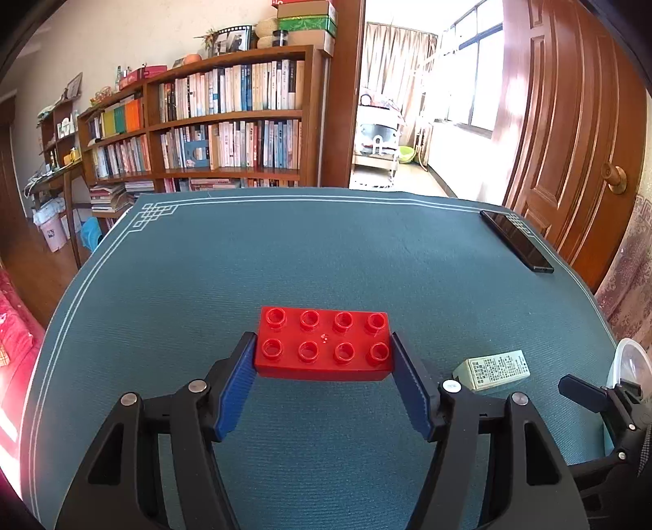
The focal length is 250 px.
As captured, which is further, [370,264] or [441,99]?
[441,99]

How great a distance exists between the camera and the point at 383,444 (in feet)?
0.41

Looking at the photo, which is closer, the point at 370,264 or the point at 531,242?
the point at 370,264

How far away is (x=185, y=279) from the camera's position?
0.22 m

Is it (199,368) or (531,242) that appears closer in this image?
(199,368)

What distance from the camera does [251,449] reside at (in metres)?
0.12

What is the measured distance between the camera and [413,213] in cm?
35.0

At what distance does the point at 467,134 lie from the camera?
2.37m

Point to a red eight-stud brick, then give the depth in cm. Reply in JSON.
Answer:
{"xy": [324, 342], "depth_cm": 10.8}

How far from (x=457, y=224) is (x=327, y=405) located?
0.32 meters

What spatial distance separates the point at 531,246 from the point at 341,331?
1.316 ft

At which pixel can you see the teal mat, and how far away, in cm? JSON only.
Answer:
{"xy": [285, 252], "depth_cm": 25.8}

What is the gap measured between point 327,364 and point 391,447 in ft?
0.27

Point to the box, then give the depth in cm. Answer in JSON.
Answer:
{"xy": [492, 368], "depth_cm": 13.9}

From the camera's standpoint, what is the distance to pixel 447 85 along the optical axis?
2.74m

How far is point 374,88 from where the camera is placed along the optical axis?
352.2cm

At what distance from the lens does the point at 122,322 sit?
0.17 metres

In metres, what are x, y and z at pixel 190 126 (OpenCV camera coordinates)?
(-0.596, -0.656, 0.878)

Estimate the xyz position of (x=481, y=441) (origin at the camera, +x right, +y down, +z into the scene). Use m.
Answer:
(0.110, 0.116, 0.116)

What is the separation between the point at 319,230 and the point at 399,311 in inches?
5.47
